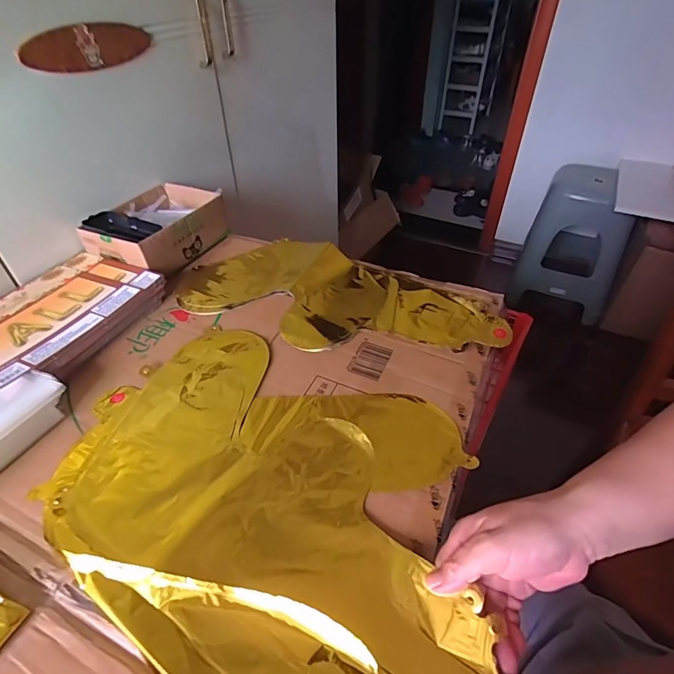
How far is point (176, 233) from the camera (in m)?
0.608
